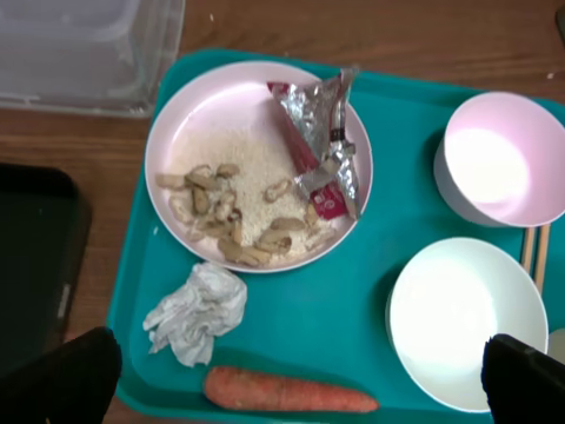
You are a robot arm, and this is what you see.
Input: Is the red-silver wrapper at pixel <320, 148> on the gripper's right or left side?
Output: right
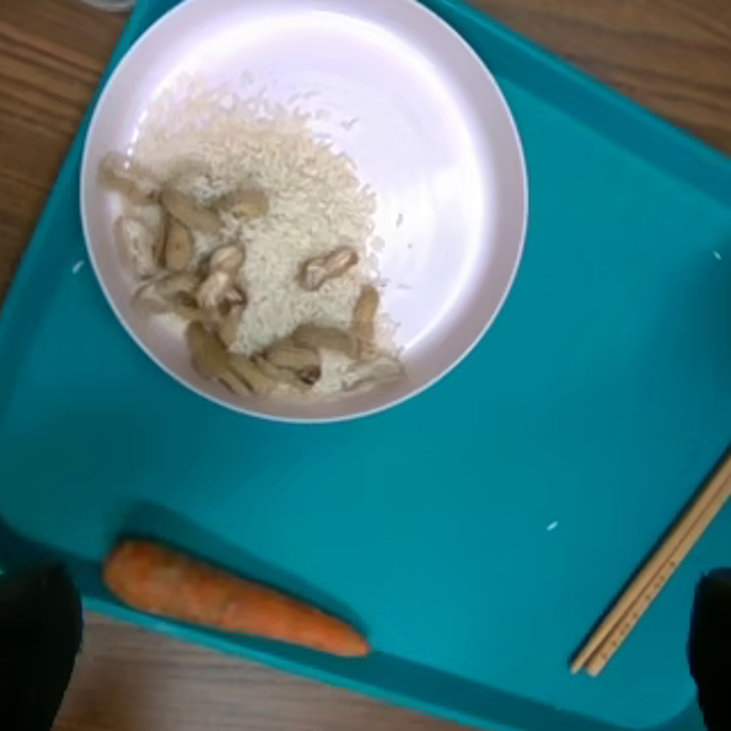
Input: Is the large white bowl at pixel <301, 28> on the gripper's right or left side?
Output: left
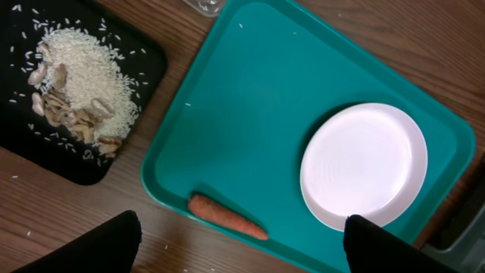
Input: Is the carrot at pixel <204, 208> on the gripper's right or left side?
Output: left
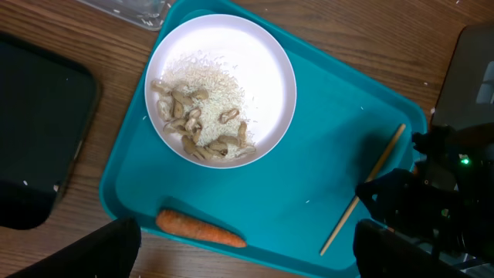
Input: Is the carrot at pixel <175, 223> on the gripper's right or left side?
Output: left
